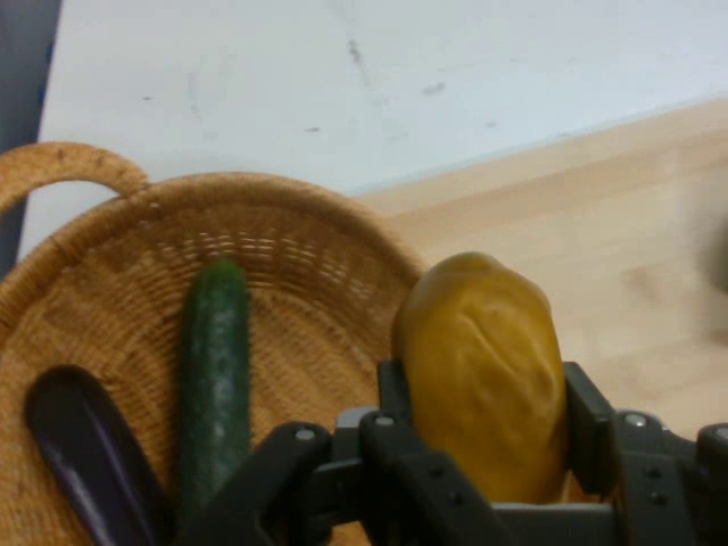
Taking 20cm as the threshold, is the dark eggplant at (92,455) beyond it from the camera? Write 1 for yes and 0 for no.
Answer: 1
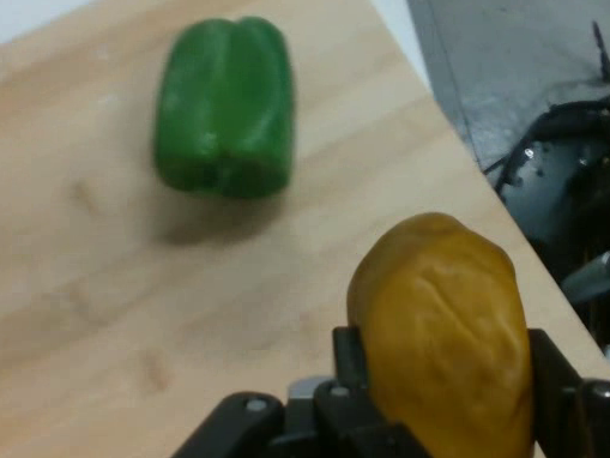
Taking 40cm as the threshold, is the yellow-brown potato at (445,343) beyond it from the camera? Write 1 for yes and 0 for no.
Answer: 0
